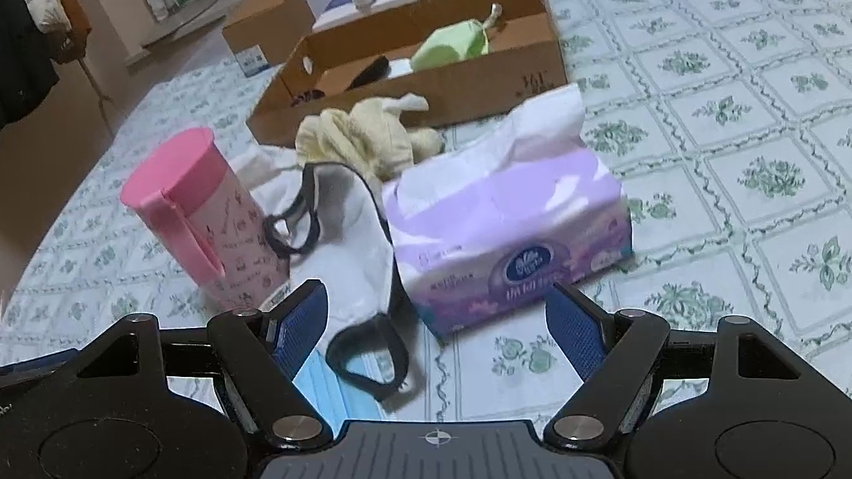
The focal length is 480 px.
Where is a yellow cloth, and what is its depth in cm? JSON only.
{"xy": [367, 135], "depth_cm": 36.2}
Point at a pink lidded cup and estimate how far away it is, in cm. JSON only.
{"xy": [207, 212], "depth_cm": 31.7}
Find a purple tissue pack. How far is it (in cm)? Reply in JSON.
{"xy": [508, 238], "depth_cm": 25.3}
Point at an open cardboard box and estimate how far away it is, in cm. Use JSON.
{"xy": [481, 89], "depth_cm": 43.8}
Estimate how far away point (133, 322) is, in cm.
7.8
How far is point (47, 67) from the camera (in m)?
0.94
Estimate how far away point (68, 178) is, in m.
1.35
